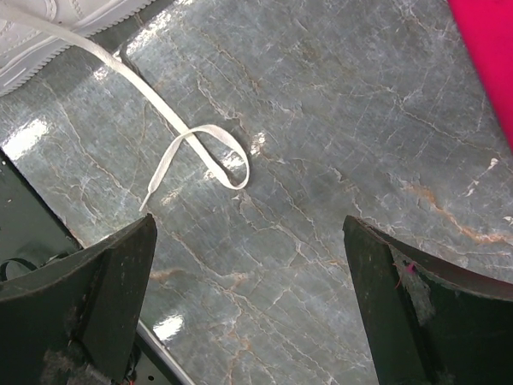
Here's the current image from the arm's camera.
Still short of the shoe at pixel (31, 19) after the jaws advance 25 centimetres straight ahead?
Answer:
no
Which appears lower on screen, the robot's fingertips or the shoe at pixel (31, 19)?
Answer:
the robot's fingertips
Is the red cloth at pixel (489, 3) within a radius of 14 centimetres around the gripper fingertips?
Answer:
no
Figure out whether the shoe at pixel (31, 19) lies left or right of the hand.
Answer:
left
